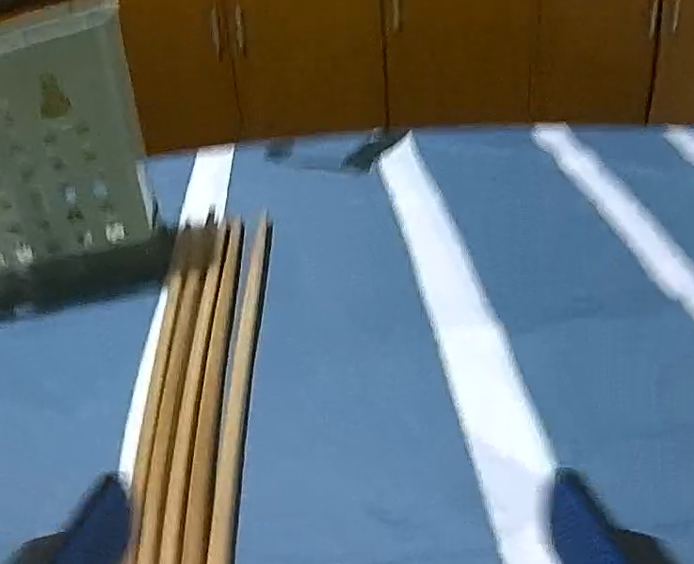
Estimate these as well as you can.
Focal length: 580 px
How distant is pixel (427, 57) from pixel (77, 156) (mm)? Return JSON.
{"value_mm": 1307}
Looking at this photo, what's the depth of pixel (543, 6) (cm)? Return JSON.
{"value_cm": 133.7}
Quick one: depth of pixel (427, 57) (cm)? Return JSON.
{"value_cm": 140.7}
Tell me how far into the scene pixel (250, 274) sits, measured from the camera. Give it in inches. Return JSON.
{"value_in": 11.3}
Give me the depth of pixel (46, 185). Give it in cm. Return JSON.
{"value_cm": 25.9}
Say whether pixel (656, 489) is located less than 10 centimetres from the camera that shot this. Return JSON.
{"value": false}
